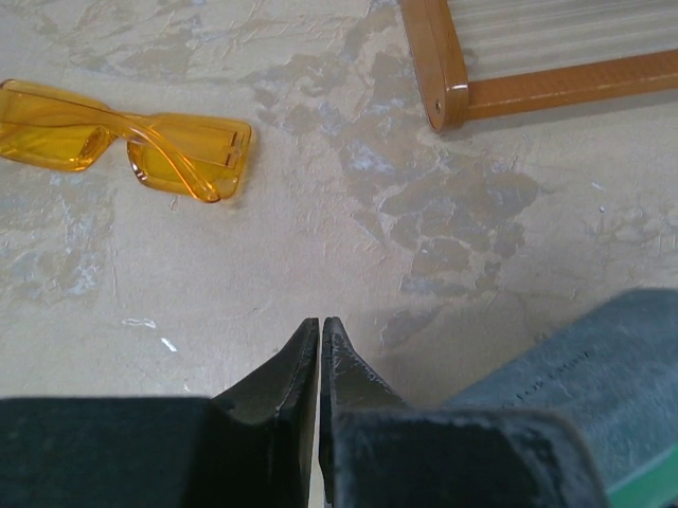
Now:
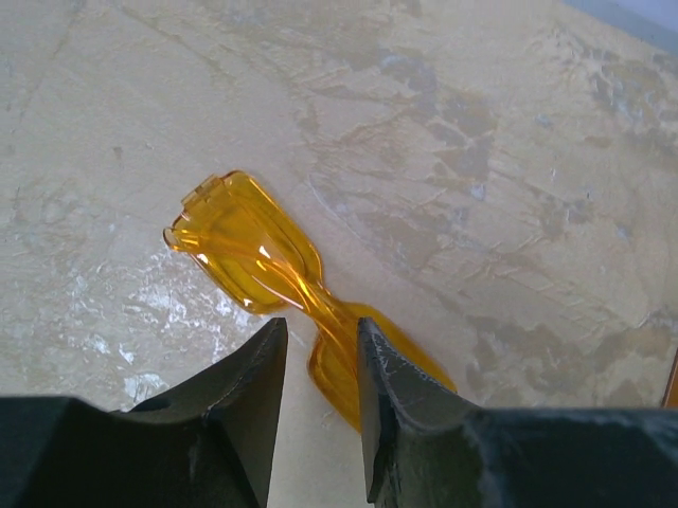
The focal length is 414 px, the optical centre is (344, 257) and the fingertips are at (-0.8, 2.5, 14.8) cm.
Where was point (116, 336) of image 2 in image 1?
out of view
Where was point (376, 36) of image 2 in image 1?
out of view
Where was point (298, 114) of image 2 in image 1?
[37, 26]
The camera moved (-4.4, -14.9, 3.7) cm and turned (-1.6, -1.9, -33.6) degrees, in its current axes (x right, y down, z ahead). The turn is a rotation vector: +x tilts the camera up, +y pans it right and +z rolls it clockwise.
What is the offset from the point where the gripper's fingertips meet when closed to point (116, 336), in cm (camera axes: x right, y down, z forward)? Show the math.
Same point in image 1: out of view, so can't triangulate
Depth by eye ≈ 18.4 cm
Right of the camera ≈ -10.3 cm
Down from the camera ≈ 3.5 cm
Offset = (right, down, depth) - fingertips = (-10.3, 3.5, 18.4) - (-0.8, 2.5, 14.8) = (-9.5, 1.0, 3.6) cm
Would the fingertips close on that exact spot? no
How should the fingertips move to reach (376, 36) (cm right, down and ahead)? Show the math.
Same point in image 1: out of view, so can't triangulate
Depth by eye ≈ 21.6 cm
Right of the camera ≈ 1.7 cm
Down from the camera ≈ -11.7 cm
Offset = (right, down, depth) - fingertips = (1.7, -11.7, 21.6) - (-0.8, 2.5, 14.8) = (2.5, -14.2, 6.8) cm
Would the fingertips close on that exact spot? no
